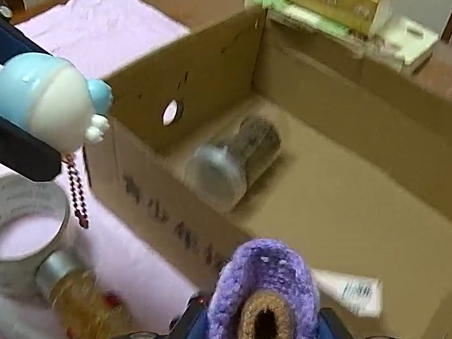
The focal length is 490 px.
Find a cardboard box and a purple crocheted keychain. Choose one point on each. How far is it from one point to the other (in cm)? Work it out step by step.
Cardboard box: at (389, 185), depth ~ 45.0 cm
Purple crocheted keychain: at (262, 326), depth ~ 12.8 cm
Offset in the image plane ~ 13.0 cm
Depth offset = 45.0 - 12.8 = 32.2 cm
Distance = sqrt(offset in the image plane**2 + depth offset**2) = sqrt(13.0**2 + 32.2**2) = 34.7 cm
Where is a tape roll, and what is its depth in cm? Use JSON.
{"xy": [12, 196], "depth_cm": 34.4}
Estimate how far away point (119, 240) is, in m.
0.368
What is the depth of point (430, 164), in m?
0.417
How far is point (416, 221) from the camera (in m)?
0.427
